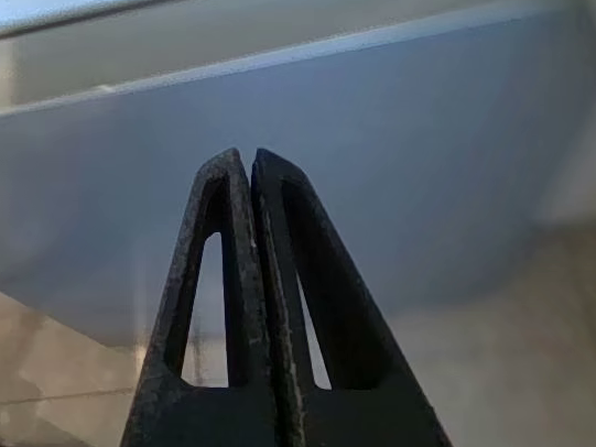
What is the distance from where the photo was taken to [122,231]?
26.06 inches

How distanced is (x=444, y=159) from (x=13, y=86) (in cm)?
34.7

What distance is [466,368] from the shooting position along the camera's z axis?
1.151 m

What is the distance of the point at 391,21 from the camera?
445mm

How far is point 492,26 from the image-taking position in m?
0.450

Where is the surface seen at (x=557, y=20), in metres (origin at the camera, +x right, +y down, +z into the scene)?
(0.152, -0.122, 0.452)

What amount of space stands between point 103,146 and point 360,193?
0.800 feet

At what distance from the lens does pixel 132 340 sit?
111.6cm

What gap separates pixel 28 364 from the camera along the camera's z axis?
3.925 ft

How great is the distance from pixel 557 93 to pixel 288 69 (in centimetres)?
20.3

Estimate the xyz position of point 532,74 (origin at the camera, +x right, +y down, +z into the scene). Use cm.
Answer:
(15.4, -10.1, 50.5)

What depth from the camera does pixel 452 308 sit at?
45.61 inches

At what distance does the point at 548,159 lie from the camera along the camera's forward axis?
2.111 feet

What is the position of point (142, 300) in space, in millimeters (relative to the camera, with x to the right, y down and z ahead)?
(-195, 95, 880)

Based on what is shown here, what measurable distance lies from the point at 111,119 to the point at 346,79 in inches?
6.26

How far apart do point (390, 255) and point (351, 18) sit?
435mm

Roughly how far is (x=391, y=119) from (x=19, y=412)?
36.58 inches

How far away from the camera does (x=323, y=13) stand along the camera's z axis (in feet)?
1.475
